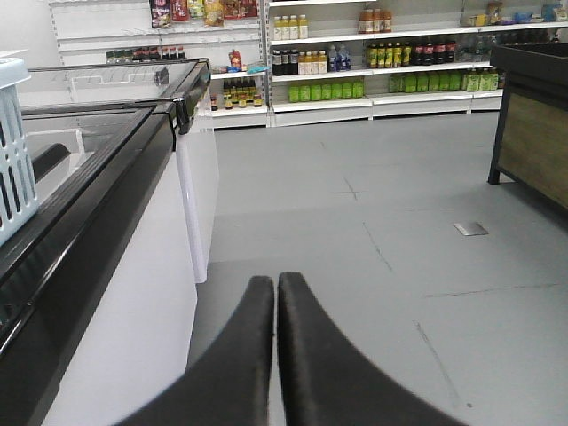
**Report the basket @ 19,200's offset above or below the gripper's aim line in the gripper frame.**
The gripper should go 89 mm down.

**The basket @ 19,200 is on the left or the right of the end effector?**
Looks like left.

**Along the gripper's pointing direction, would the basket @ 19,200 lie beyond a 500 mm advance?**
No

